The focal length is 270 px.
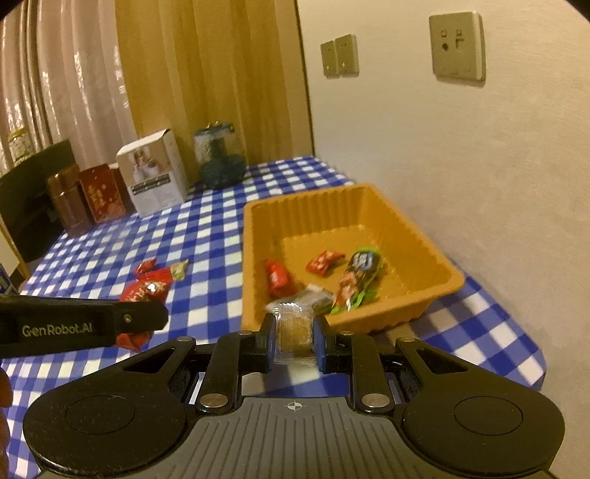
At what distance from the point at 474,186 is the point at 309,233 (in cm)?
27.0

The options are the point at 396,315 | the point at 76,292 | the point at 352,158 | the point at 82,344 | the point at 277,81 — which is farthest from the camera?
the point at 277,81

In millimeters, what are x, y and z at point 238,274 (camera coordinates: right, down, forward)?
(-82, 28, 400)

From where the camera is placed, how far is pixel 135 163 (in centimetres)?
56.5

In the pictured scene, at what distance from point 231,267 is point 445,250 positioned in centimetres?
32.8

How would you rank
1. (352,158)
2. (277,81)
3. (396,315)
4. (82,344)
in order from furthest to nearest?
1. (277,81)
2. (352,158)
3. (396,315)
4. (82,344)

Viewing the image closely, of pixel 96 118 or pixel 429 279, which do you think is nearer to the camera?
pixel 429 279

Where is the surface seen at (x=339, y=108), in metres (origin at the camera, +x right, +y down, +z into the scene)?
(0.106, -0.343, 0.574)

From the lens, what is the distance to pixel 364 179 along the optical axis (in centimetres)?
56.9

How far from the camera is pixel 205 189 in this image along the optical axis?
71.1cm

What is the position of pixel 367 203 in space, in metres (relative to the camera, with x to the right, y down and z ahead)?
(0.120, -0.084, 0.438)

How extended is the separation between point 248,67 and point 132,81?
33.1cm

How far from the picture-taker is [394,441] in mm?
44

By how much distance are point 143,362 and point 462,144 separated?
37.1 centimetres

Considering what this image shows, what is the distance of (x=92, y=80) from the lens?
3.382ft

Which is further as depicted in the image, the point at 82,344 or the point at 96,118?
the point at 96,118

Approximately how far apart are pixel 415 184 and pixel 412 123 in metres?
0.099

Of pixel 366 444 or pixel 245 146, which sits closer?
pixel 366 444

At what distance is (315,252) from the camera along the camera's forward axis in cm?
41.8

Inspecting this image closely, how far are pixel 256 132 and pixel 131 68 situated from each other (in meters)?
0.430

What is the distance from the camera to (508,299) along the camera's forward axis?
258 mm

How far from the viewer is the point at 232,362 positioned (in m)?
0.074

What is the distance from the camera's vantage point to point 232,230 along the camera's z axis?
0.511 m
